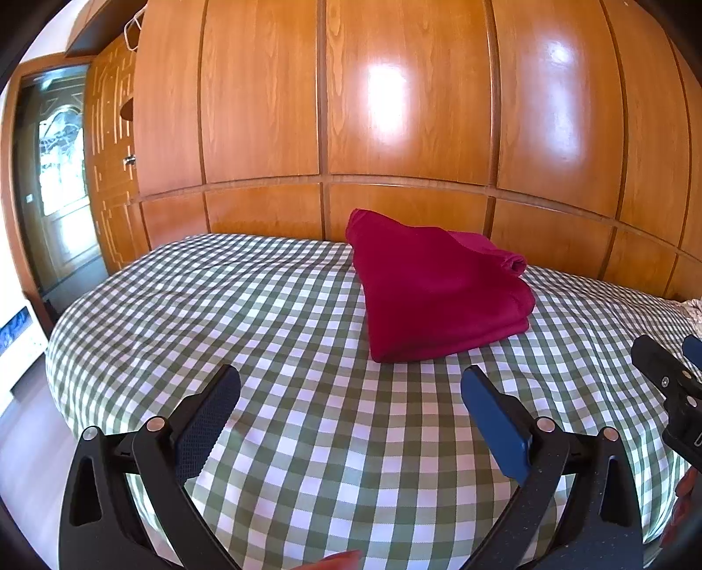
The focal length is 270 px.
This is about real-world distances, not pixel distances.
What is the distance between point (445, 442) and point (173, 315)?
15.54 inches

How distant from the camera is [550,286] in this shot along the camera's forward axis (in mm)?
418

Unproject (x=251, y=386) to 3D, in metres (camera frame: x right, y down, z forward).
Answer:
(-0.100, 0.094, 0.248)

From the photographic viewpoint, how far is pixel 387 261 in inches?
14.07

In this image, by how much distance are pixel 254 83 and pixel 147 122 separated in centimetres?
47.4

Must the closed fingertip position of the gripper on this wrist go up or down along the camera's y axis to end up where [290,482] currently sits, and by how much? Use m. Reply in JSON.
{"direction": "down", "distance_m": 0.108}

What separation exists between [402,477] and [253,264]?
45.5 cm

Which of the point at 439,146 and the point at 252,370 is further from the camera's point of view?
the point at 439,146

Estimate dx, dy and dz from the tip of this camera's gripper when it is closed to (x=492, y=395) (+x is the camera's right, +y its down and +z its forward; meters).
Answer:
(0.052, 0.002, -0.047)

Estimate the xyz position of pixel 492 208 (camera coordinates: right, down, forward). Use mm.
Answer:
(325, -193, 541)

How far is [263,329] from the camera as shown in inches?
13.27

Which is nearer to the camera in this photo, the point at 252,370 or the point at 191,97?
the point at 252,370

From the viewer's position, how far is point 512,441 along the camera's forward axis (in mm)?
64

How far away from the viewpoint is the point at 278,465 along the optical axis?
17.5 cm

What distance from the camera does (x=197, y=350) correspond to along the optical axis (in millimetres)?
288

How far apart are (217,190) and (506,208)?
766 millimetres

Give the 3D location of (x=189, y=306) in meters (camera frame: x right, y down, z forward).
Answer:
(-0.254, 0.021, 0.371)

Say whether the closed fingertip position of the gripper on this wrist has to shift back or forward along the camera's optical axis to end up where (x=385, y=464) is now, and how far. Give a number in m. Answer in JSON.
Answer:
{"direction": "forward", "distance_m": 0.048}

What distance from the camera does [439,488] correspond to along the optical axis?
15.5 centimetres

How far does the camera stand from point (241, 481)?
15.8 centimetres

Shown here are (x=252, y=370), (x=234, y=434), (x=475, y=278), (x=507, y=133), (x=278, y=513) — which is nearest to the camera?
(x=278, y=513)

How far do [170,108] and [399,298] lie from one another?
911 mm

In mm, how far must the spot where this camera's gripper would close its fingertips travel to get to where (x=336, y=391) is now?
133

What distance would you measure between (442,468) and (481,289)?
22.0 centimetres

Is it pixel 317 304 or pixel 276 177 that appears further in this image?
pixel 276 177

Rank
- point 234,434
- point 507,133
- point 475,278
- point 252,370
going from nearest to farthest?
point 234,434 < point 252,370 < point 475,278 < point 507,133

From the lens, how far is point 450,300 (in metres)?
0.306
